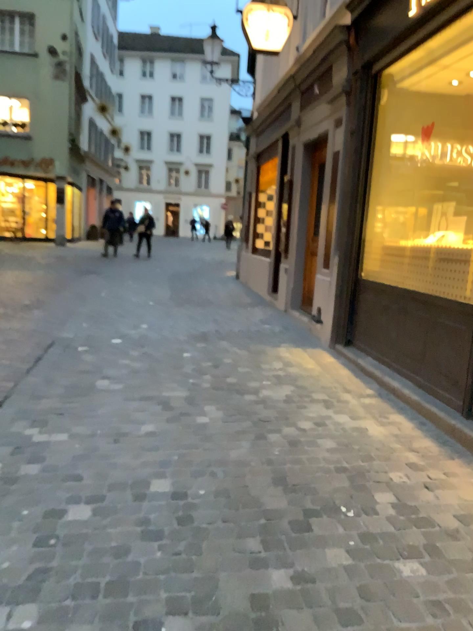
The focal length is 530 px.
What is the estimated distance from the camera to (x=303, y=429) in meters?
3.19

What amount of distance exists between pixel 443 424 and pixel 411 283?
1.31m

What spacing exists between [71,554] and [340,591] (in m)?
0.98

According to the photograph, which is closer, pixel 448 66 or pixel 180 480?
pixel 180 480

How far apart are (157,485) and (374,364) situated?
2.61m

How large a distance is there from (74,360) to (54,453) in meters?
1.78

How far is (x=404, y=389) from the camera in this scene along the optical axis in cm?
391

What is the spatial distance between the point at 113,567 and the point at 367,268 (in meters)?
3.62

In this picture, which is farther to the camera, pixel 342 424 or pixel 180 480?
pixel 342 424

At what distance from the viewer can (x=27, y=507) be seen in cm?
225

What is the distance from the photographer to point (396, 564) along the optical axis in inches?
77.4

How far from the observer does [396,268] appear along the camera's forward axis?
4.57m

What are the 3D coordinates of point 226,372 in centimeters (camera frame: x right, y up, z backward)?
(-7, -52, -431)

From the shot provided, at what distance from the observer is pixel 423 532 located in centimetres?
218

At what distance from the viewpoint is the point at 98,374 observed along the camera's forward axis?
411cm

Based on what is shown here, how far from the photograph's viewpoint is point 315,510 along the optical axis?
230 centimetres

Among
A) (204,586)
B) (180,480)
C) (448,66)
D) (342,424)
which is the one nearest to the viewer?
(204,586)

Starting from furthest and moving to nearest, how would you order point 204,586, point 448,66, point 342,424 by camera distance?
point 448,66, point 342,424, point 204,586

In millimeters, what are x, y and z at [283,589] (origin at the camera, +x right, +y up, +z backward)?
(164, -962, -1809)

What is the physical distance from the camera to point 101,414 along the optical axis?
332 cm

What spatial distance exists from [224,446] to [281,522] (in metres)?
0.78

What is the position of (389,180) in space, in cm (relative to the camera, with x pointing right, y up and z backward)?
(132, 111, -454)

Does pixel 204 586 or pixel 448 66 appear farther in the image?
pixel 448 66
